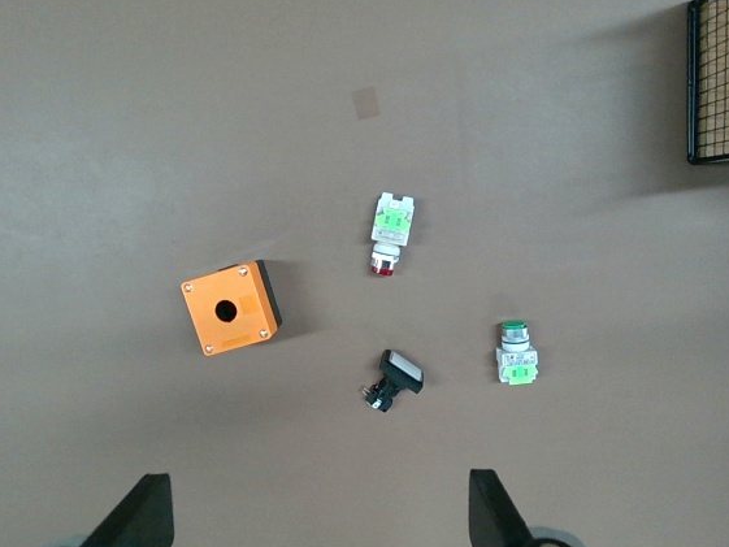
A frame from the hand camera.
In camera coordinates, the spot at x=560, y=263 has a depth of fifty-four centimetres.
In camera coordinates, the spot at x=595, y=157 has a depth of fifty-three centimetres.
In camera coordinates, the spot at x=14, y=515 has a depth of fifty-nine centimetres.
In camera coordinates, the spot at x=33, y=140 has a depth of fifty-four centimetres.
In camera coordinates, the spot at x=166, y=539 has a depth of fourteen centimetres.
